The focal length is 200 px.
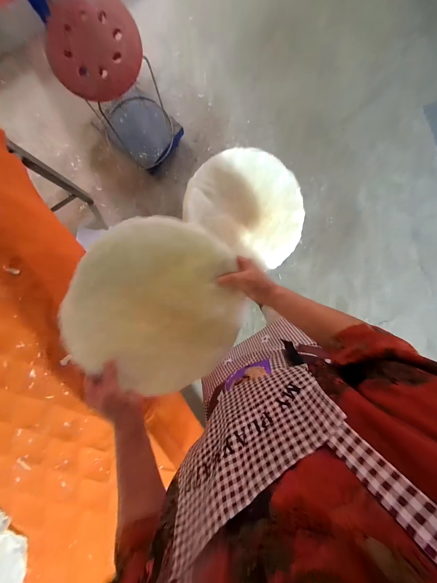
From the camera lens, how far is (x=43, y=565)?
1.856 ft

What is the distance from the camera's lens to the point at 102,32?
2.213 ft

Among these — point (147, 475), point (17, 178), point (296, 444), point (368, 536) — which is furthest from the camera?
point (17, 178)

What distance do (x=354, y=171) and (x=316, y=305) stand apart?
1219 mm

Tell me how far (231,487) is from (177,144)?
144.2 centimetres

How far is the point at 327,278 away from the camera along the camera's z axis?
1292 mm

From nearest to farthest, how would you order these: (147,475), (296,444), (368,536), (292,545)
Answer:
(368,536)
(292,545)
(296,444)
(147,475)

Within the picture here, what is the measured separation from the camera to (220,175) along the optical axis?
2.043 ft

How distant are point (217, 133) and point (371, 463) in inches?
59.59

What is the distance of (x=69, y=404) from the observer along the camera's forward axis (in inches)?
20.79

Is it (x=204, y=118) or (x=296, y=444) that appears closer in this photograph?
(x=296, y=444)

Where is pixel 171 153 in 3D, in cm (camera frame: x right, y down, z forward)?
(-26.8, -78.4, 115.6)

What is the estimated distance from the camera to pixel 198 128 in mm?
1203

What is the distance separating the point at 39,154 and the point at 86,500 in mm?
1639

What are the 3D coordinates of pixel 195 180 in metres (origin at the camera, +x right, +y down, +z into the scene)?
(-0.070, -0.335, 0.618)

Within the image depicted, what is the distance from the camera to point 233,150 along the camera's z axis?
0.625 meters

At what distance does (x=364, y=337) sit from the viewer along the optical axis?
328 mm

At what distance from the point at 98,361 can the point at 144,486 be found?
9.11 inches

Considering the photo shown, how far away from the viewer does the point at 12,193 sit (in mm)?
522

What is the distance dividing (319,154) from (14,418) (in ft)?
5.442

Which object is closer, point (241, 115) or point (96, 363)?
point (96, 363)

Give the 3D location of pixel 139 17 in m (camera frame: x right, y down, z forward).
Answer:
(-0.488, -1.698, 1.264)

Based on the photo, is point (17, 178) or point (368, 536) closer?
point (368, 536)
